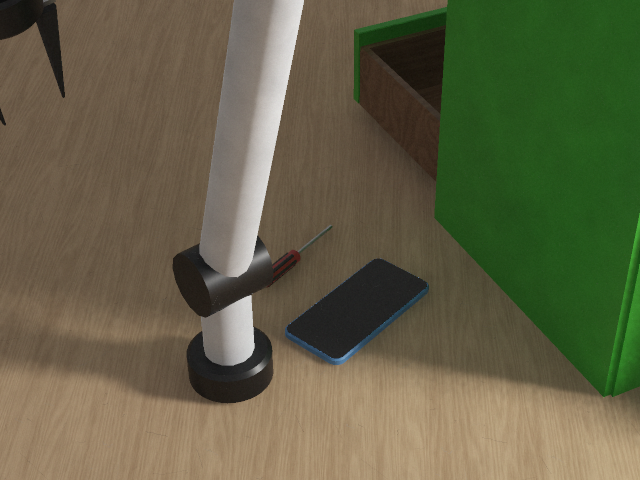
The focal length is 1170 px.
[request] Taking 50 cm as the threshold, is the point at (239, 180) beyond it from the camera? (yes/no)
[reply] yes
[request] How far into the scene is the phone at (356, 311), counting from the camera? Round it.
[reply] The phone at (356, 311) sits about 114 cm away.
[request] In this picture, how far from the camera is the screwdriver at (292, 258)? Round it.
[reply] Maybe 120 cm.
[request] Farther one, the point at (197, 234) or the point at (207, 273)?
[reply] The point at (197, 234) lies farther out.
